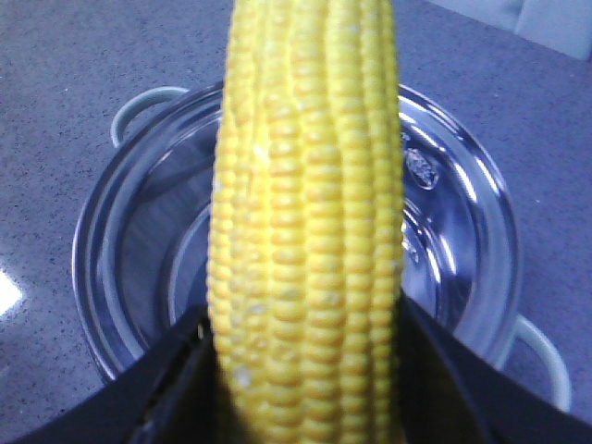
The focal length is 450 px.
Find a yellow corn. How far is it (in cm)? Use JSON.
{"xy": [305, 264], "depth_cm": 8.6}
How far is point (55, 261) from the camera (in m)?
0.399
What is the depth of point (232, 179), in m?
0.096
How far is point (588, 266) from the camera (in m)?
0.368
